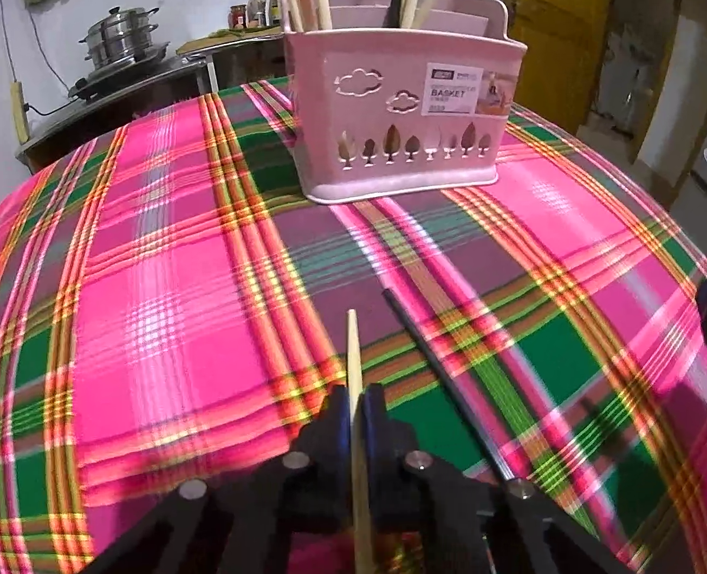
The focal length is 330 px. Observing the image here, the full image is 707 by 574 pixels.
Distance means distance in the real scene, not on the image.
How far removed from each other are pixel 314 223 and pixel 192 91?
1027 millimetres

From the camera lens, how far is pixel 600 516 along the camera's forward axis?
8.5cm

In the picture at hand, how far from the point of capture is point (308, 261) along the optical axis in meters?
0.173

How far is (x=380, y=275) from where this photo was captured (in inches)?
6.56

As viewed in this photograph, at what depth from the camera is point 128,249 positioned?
0.186 meters

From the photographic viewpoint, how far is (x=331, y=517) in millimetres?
64

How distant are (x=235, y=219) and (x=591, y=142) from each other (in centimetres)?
312.3

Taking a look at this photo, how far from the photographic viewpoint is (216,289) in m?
0.162

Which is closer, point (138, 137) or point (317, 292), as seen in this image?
point (317, 292)

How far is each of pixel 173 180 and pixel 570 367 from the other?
0.302 meters

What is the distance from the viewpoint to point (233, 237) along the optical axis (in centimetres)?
18.7

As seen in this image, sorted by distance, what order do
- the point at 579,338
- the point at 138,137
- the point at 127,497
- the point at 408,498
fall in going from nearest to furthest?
1. the point at 408,498
2. the point at 127,497
3. the point at 579,338
4. the point at 138,137

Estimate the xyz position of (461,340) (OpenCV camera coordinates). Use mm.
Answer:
(48, 24, 143)

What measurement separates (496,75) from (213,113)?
1.066ft

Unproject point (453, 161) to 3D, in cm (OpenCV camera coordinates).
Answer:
(6.8, -8.7, 21.1)

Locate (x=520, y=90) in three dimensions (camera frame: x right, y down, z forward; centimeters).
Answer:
(78.3, -94.8, 123.5)

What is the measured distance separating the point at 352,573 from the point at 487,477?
0.061 metres

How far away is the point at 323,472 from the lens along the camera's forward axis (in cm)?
7.6

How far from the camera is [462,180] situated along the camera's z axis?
0.221m

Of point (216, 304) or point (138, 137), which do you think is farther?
point (138, 137)

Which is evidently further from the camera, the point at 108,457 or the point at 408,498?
the point at 108,457

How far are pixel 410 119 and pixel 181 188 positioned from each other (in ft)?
0.577

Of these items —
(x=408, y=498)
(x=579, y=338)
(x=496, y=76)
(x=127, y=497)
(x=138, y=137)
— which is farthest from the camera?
(x=138, y=137)
